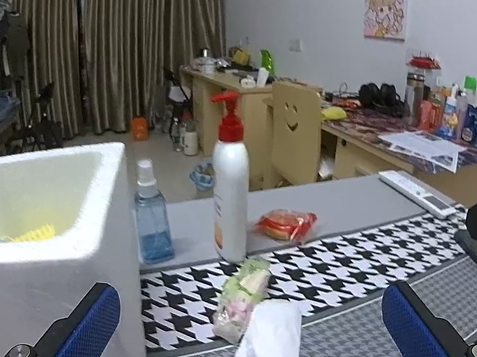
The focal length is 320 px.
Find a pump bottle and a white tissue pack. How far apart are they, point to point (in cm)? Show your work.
Pump bottle: at (230, 184), depth ≈ 34.3 cm
White tissue pack: at (267, 353), depth ≈ 24.8 cm
Difference in the image plane ≈ 15.2 cm
Depth difference = 34.3 - 24.8 = 9.5 cm
Total distance = √(difference in the image plane² + depth difference²) = √(15.2² + 9.5²) = 17.9 cm
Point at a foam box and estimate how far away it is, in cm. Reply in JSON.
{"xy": [30, 245], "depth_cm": 13.7}
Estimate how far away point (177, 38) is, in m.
3.381
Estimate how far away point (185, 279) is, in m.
0.357
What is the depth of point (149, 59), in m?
3.347
